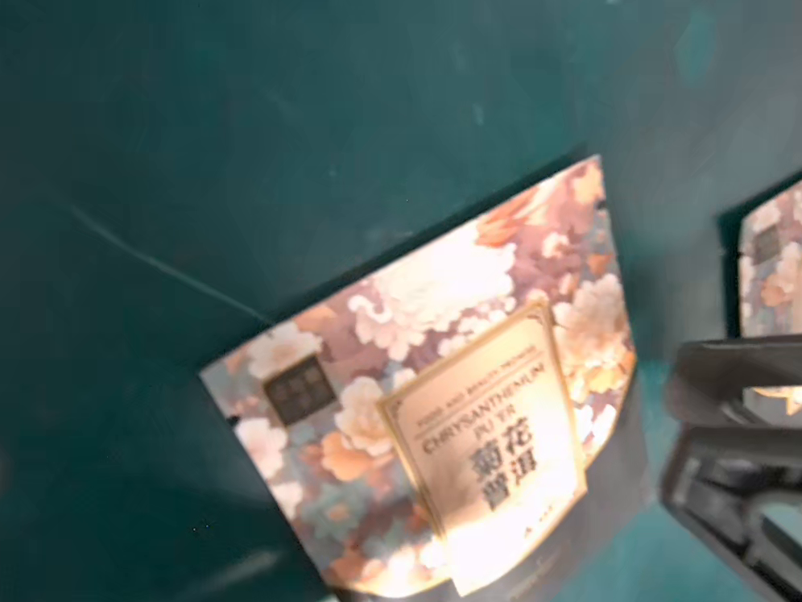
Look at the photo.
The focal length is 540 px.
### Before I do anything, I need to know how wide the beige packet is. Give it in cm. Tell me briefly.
8.0cm or so.

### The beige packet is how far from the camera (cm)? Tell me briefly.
Close to 10.3cm.

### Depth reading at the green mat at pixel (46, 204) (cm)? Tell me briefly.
6.6cm or so.

